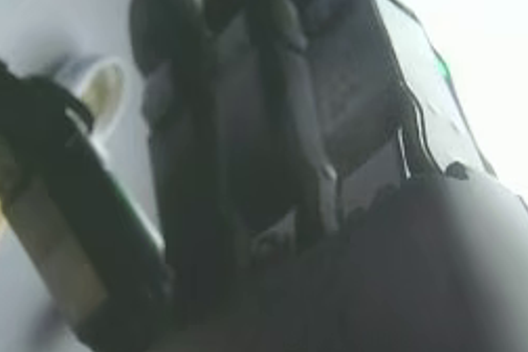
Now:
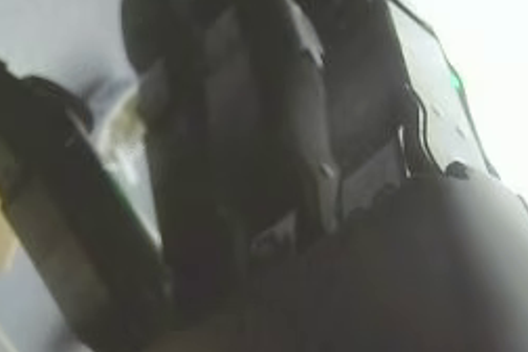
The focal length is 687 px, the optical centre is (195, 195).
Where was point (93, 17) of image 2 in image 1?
out of view
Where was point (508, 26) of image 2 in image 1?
out of view
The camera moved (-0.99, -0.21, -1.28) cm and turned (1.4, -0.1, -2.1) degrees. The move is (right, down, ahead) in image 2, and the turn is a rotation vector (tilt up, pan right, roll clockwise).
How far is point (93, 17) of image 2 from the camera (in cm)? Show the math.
In image 1: out of view, so can't triangulate
Estimated depth: about 27.1 cm
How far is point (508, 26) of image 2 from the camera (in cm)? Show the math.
In image 1: out of view, so can't triangulate
Estimated depth: about 29.6 cm
